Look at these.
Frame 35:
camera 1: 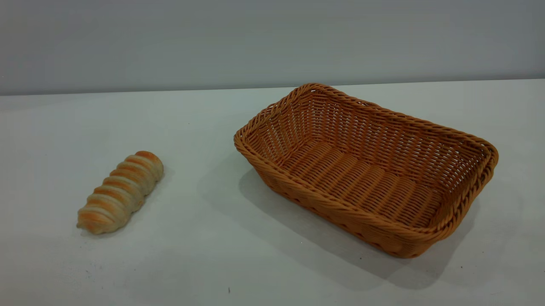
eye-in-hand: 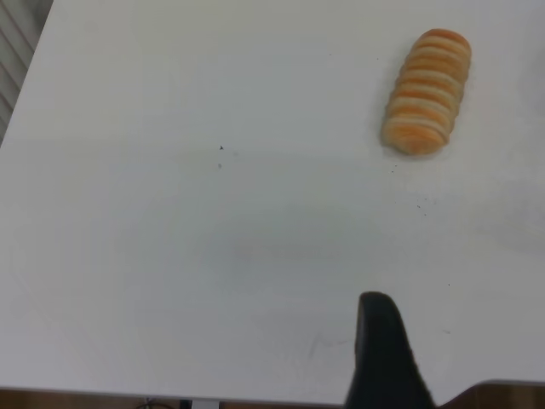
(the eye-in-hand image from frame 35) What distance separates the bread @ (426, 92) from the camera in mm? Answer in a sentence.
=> The distance from the camera to the bread @ (426, 92) comes out to 496mm.
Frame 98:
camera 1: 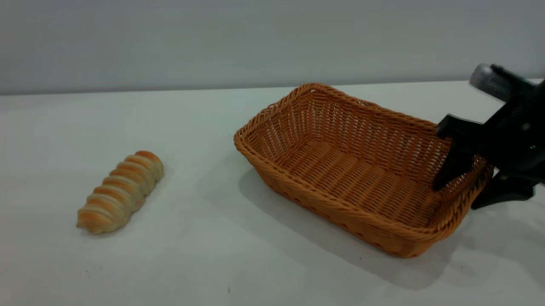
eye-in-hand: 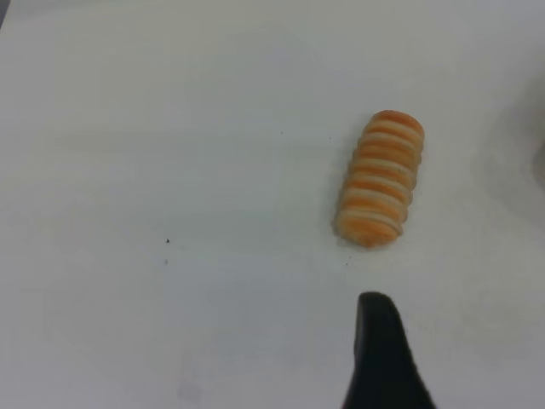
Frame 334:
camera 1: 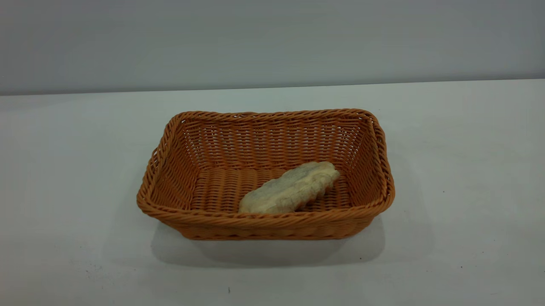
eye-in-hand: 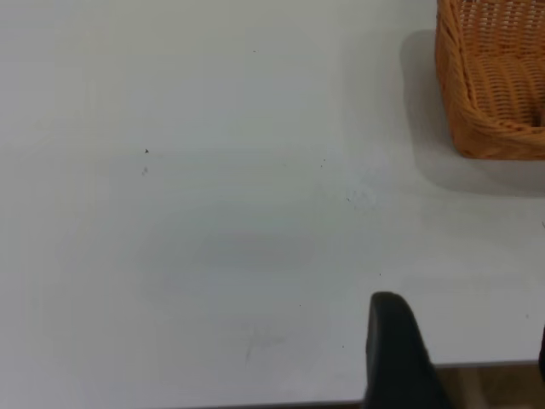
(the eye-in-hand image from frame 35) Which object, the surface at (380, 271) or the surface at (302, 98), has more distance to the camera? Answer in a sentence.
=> Comparing the surface at (380, 271) with the surface at (302, 98), the object at greater depth is the surface at (302, 98).
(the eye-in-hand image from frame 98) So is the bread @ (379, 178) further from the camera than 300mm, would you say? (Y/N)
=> Y
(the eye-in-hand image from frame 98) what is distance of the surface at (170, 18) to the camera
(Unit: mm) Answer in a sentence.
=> Relative to the camera, the surface at (170, 18) sits at a depth of 616mm.
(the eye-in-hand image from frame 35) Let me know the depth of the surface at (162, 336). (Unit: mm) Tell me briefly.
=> The depth at the surface at (162, 336) is 430mm.
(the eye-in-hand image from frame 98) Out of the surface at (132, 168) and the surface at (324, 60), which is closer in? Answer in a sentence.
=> Between the surface at (132, 168) and the surface at (324, 60), the one more in the foreground is the surface at (132, 168).
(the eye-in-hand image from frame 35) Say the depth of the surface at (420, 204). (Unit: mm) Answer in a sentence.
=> By my estimate, the surface at (420, 204) is 484mm from the camera.
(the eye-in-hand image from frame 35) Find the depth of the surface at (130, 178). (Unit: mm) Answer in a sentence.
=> The distance from the camera to the surface at (130, 178) comes out to 498mm.
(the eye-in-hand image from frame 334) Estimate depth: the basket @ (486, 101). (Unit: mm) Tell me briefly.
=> The depth of the basket @ (486, 101) is 530mm.
